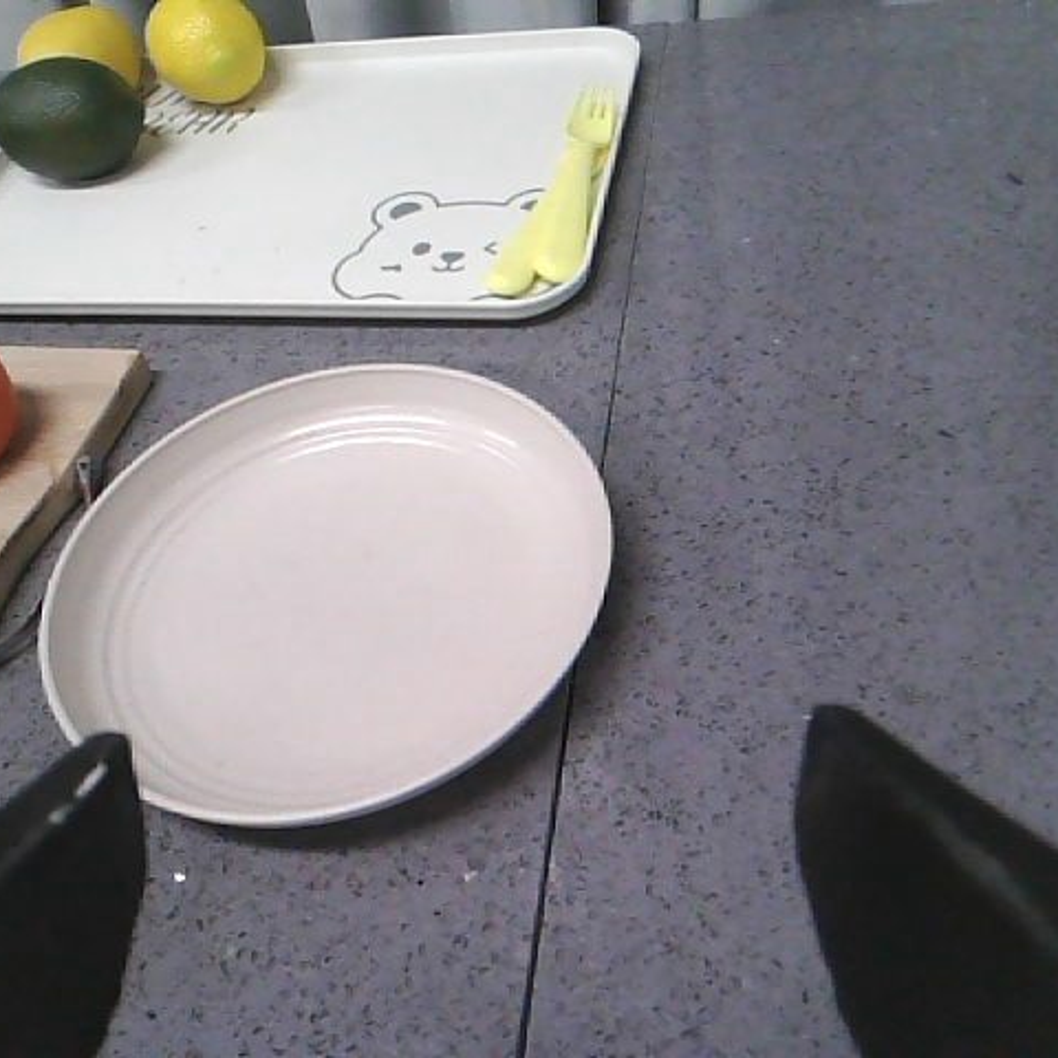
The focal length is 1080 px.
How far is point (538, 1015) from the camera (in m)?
0.28
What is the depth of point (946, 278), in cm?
45.9
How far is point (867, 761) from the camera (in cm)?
9.9
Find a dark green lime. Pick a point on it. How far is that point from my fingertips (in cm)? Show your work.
Where the fingertips would meet: pixel (488, 801), depth ≈ 11.7 cm
Dark green lime: pixel (62, 115), depth ≈ 59.2 cm
Forward = object depth − fingertip depth = 59.2 − 11.7 = 47.5 cm
Right of the fingertips ≈ -21.8 cm
Down from the fingertips ≈ -24.2 cm
Distance = √(forward² + right² + down²) = √(47.5² + (-21.8)² + (-24.2)²) = 57.6 cm
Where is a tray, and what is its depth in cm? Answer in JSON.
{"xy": [294, 199], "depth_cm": 58.5}
